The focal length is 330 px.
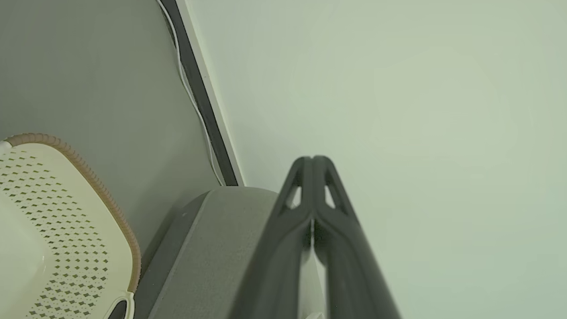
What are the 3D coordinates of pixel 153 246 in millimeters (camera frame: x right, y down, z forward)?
(-294, 197, 763)

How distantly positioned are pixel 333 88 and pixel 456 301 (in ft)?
3.152

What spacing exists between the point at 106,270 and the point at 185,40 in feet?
1.837

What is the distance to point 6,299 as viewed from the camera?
1.483 feet

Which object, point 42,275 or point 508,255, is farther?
point 508,255

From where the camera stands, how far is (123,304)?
20.69 inches

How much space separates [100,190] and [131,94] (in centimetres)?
32.8

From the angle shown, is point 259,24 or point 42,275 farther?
point 259,24

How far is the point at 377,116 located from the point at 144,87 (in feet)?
1.846

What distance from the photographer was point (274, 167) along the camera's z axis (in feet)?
3.322

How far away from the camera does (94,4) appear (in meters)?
0.597

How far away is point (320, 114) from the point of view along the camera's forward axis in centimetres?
86.4

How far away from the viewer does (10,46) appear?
461 millimetres

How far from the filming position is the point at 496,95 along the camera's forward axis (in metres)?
0.711

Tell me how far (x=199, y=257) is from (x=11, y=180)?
1.115 feet

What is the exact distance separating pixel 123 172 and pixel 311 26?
1.690 ft

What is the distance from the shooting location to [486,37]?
65.0 centimetres

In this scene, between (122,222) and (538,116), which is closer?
(122,222)

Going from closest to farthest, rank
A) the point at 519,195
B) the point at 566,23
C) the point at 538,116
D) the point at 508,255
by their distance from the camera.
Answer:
the point at 566,23
the point at 538,116
the point at 519,195
the point at 508,255

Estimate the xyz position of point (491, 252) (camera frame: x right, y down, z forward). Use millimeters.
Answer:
(661, 294, 992)

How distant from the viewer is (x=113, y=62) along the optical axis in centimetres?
64.7

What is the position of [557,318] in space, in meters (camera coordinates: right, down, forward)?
(1.000, 0.585, 1.108)

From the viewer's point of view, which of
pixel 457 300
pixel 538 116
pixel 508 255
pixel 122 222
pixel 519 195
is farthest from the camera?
pixel 457 300
